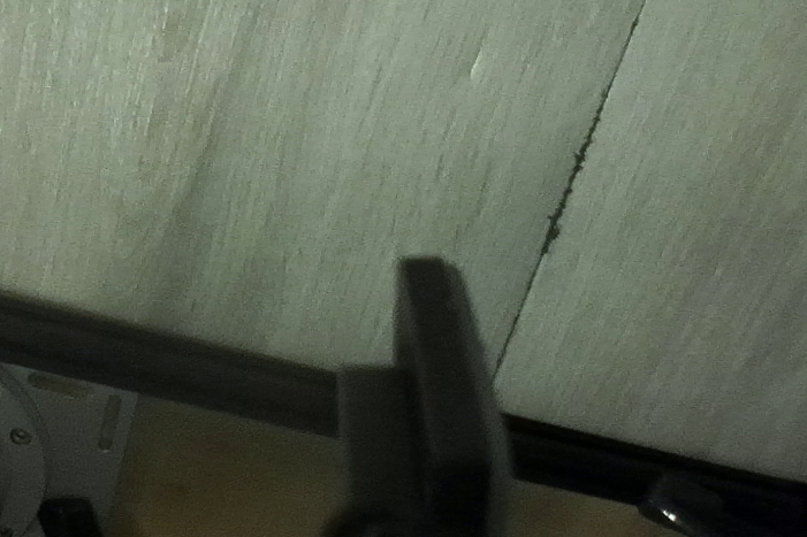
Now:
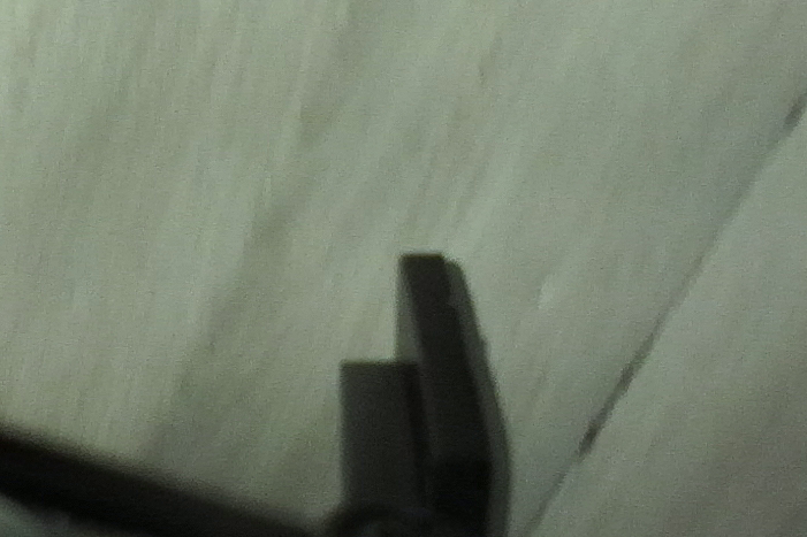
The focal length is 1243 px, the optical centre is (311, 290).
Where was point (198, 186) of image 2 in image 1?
out of view
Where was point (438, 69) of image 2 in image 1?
out of view
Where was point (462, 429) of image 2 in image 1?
on the gripper
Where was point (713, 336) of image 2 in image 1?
[664, 102]
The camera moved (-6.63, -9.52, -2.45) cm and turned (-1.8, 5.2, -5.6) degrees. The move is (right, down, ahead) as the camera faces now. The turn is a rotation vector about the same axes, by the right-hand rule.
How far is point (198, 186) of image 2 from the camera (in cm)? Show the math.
Same point in image 1: out of view, so can't triangulate
Estimated depth ≈ 47.7 cm
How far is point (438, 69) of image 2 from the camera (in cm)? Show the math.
Same point in image 1: out of view, so can't triangulate
Estimated depth ≈ 45.4 cm
